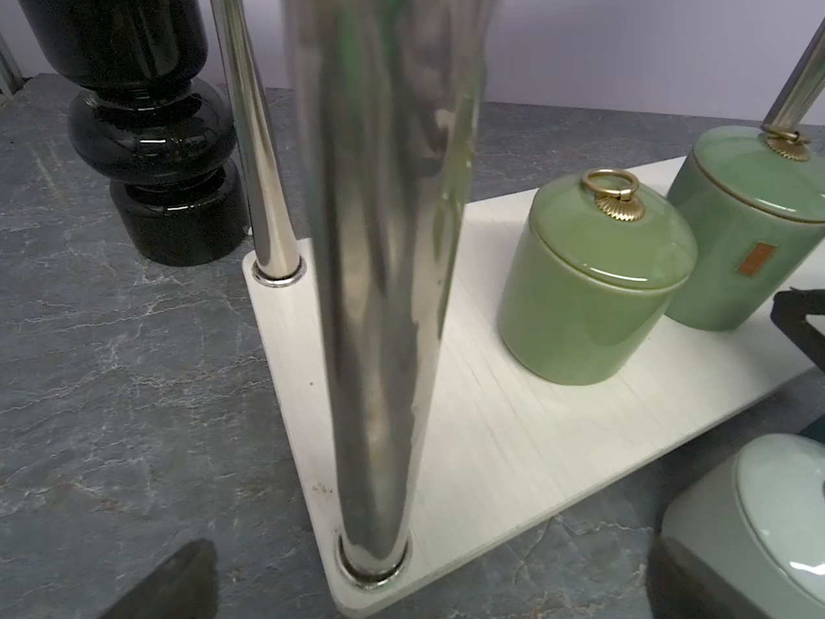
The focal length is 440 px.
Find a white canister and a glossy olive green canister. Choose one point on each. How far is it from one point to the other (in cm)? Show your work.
White canister: at (803, 534), depth ≈ 17.5 cm
Glossy olive green canister: at (600, 268), depth ≈ 17.8 cm
Difference in the image plane ≈ 12.8 cm
Depth difference = 17.8 − 17.5 = 0.3 cm
Straight-line distance = √(difference in the image plane² + depth difference²) = √(12.8² + 0.3²) = 12.8 cm
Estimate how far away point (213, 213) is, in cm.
32.7
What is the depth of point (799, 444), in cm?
20.2
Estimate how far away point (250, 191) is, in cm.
21.3
